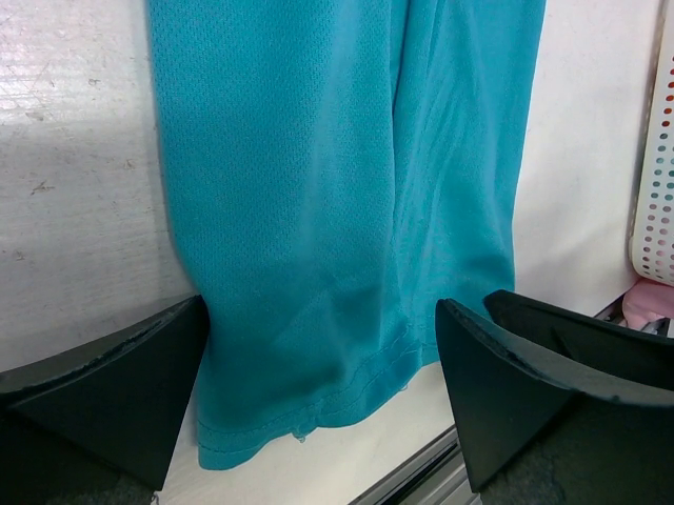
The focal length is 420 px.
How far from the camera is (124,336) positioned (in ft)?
0.336

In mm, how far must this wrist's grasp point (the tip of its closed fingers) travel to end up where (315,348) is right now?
26

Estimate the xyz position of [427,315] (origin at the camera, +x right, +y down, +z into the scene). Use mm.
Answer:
(51, 32, 229)

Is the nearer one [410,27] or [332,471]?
[410,27]

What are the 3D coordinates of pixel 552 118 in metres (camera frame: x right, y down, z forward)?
(0.150, -0.096, 0.283)

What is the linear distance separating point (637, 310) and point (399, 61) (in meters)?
0.447

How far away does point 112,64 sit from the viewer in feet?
0.391

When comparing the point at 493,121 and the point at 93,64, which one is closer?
the point at 93,64

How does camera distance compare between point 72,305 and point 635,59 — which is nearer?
point 72,305

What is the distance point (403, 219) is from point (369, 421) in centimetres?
11.1

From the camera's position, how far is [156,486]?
0.361 feet

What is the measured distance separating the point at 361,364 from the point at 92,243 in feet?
0.396

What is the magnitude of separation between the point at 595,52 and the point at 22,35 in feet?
1.151

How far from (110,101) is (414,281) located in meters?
0.155

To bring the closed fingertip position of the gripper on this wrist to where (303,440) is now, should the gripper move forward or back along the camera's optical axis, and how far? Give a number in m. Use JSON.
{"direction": "forward", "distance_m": 0.047}

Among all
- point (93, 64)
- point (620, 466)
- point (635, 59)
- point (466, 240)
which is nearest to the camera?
point (620, 466)

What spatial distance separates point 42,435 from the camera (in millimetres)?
68

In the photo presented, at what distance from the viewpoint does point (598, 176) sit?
350mm

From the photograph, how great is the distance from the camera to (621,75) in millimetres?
340

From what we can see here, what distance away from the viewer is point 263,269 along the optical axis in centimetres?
14.8

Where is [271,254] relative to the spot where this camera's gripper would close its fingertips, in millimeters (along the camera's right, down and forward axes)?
(-18, -18, -1)

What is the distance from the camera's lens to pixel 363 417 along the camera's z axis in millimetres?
194

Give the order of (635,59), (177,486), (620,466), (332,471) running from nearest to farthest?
(620,466) < (177,486) < (332,471) < (635,59)

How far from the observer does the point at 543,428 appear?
0.237 feet

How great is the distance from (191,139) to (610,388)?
0.420ft

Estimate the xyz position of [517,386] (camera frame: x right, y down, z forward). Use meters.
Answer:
(0.037, 0.026, 0.083)

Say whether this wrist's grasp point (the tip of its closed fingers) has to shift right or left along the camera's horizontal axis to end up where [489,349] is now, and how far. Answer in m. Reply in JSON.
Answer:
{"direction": "right", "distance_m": 0.041}
